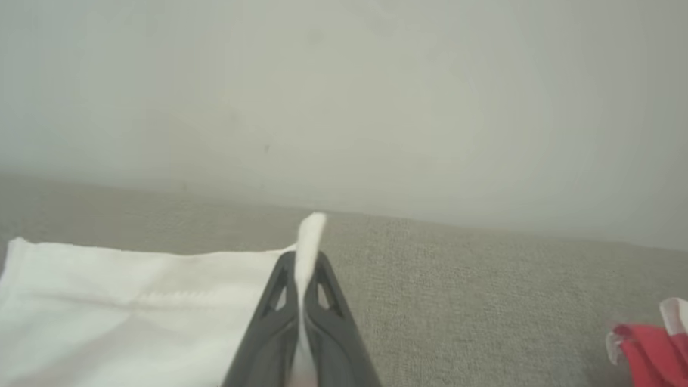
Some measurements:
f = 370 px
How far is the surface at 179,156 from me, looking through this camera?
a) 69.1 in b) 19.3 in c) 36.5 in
b)

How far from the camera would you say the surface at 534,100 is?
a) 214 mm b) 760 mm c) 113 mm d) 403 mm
d)

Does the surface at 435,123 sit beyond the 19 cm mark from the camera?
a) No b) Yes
b)

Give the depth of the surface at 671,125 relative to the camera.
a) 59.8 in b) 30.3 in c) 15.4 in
c)

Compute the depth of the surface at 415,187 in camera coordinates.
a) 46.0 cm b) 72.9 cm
a)

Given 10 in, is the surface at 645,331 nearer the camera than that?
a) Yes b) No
a)

